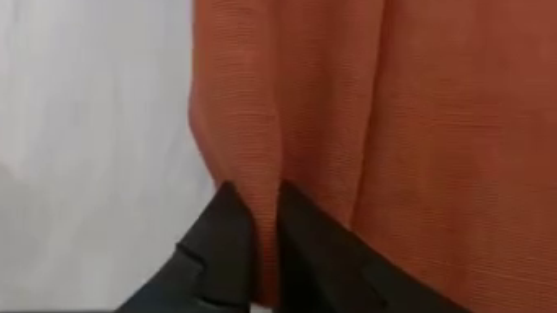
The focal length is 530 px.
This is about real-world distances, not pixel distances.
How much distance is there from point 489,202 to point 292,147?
0.04 metres

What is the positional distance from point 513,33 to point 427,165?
3.3 cm

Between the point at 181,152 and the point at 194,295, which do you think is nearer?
the point at 194,295

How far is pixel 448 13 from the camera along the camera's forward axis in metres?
0.12

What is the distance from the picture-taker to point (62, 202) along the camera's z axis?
0.14m

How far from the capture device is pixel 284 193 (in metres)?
0.10

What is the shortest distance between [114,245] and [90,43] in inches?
2.30

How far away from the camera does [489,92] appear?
0.11m

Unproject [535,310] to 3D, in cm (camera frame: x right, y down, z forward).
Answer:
(4.6, 2.7, 10.4)

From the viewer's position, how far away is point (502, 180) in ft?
0.36

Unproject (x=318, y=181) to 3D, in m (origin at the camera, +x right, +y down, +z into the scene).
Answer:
(0.008, 0.005, 0.116)

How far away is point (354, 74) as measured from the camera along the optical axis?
11.9 cm

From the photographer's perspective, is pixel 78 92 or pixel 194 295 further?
pixel 78 92

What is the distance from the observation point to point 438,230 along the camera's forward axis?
11.0 cm

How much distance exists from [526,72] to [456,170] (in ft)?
0.08

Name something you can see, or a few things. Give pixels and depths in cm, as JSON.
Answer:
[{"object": "towel", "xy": [507, 26], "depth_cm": 11.6}]

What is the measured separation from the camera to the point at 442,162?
0.370 ft
